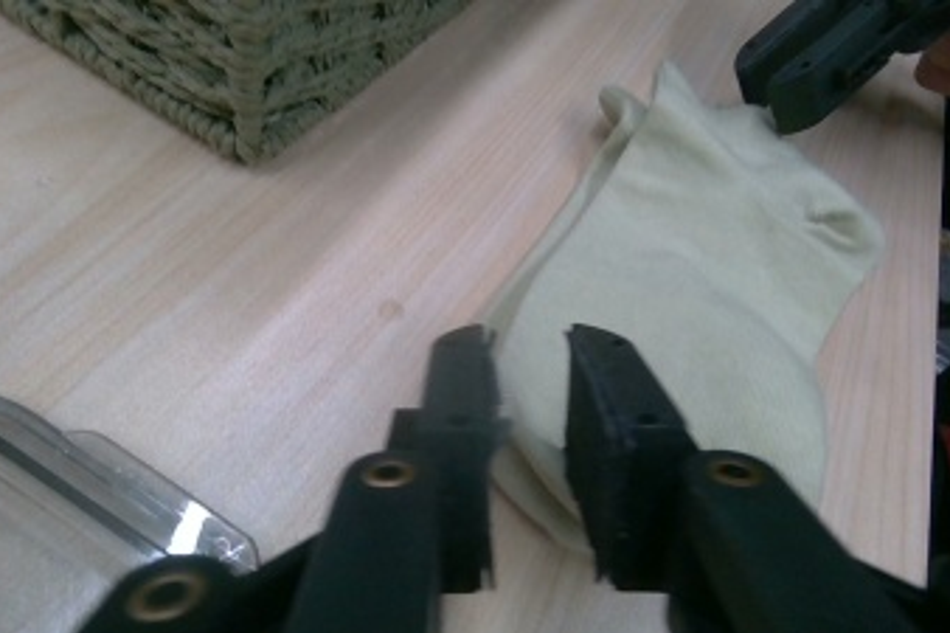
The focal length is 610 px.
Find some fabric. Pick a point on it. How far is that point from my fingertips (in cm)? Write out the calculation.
Where the fingertips would meet: pixel (522, 378), depth ≈ 11.4 cm
Fabric: pixel (706, 251), depth ≈ 18.2 cm
Ahead = object depth − fingertip depth = 18.2 − 11.4 = 6.8 cm
Right of the fingertips ≈ 6.1 cm
Down from the fingertips ≈ -3.3 cm
Distance = √(ahead² + right² + down²) = √(6.8² + 6.1² + (-3.3)²) = 9.7 cm
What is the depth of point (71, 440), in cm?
11.4
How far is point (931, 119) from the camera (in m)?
0.290
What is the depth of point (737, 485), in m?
0.068
